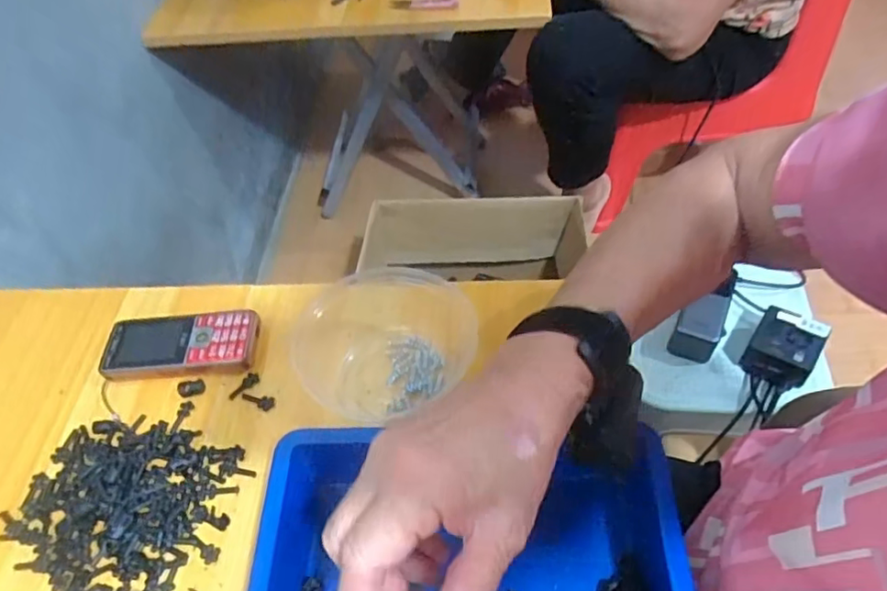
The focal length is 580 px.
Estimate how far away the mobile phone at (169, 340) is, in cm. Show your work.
Opposite edges: (103, 351), (257, 338)
Real size across the line of sight: about 13.2 cm
Size in the image = sqrt((257 - 103)^2 + (351 - 338)^2) = 155 px
Distance = focal length * real size / size in the image = 580 * 13.2 / 155 = 49.4 cm
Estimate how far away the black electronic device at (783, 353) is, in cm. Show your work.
Opposite edges: (802, 315), (770, 384)
Real size across the line of sight: about 9.2 cm
Size in the image = sqrt((802 - 770)^2 + (384 - 315)^2) = 76 px
Distance = focal length * real size / size in the image = 580 * 9.2 / 76 = 70.2 cm
